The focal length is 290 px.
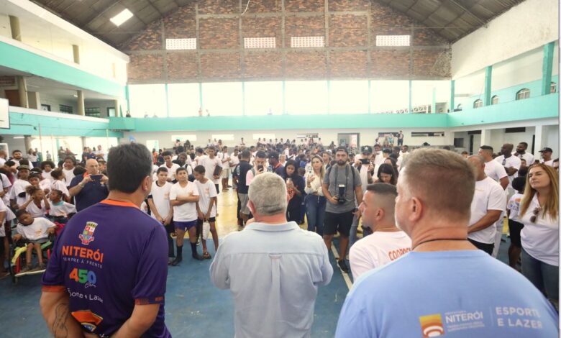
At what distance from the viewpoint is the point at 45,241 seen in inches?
183

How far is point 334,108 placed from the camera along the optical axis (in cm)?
2097

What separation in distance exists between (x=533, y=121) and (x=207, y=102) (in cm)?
1894

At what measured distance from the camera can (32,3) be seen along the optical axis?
39.2 feet

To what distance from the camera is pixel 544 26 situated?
1263cm

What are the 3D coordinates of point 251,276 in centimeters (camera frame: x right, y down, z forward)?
(-18, 65, 174)

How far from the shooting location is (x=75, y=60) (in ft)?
54.0

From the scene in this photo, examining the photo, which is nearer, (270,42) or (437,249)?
(437,249)

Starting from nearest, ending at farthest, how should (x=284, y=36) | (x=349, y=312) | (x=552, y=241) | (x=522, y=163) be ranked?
(x=349, y=312)
(x=552, y=241)
(x=522, y=163)
(x=284, y=36)

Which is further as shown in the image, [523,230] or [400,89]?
[400,89]

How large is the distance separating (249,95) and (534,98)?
15.9m

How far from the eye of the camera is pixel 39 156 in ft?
42.1

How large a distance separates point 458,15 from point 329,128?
10040mm

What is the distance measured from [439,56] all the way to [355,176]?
2019cm

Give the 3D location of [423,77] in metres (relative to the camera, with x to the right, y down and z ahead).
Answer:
(10.19, -6.51, 20.47)

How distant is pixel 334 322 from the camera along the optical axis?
3393mm

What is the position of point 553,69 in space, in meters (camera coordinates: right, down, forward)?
(12.36, -4.51, 13.05)

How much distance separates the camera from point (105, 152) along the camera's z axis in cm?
1780

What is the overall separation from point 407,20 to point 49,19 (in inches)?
821

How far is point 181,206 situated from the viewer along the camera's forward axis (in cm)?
493

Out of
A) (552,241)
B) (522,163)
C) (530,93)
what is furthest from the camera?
(530,93)

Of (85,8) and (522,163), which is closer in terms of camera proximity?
(522,163)

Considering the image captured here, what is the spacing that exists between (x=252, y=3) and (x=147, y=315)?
869 inches
